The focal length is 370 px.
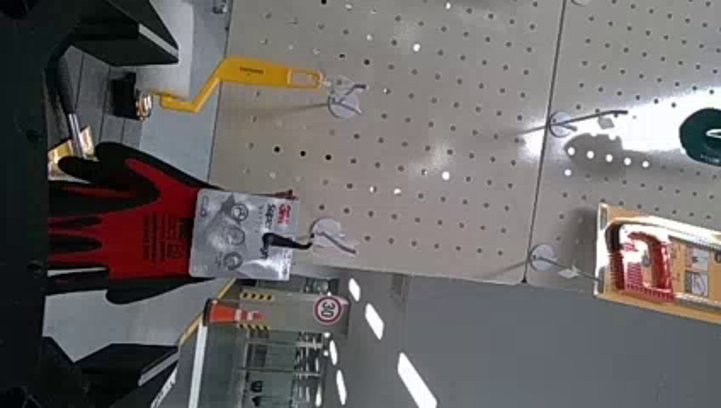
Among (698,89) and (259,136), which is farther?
(698,89)

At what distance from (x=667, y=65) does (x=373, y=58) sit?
0.41 meters

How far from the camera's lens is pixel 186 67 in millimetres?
315

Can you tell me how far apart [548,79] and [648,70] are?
15.1cm

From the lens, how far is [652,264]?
450mm

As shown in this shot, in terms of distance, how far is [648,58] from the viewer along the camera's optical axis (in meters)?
0.49

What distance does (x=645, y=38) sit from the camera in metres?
0.49

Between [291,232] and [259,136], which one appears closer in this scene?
[291,232]

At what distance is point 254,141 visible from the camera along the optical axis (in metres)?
0.41

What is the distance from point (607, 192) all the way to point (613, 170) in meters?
0.03

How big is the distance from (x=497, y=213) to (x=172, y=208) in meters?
0.36

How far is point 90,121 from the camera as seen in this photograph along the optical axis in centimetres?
64.7

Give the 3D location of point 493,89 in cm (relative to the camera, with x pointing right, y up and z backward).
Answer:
(16.2, 14.5, -45.2)

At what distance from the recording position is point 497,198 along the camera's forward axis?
0.46m

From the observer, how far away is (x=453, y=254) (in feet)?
1.48

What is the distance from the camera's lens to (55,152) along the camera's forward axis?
552 mm

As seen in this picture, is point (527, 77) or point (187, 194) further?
point (527, 77)

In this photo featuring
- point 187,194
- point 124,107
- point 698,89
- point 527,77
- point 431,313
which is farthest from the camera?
point 431,313

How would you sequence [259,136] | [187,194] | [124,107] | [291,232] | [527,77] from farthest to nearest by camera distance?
[124,107] > [527,77] > [259,136] > [291,232] > [187,194]

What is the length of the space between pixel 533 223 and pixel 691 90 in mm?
298

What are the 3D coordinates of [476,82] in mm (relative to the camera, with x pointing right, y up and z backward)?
(140, 152, -448)

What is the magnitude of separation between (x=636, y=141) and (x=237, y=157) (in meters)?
0.52

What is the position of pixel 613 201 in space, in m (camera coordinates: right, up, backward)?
(0.335, 0.007, -0.488)
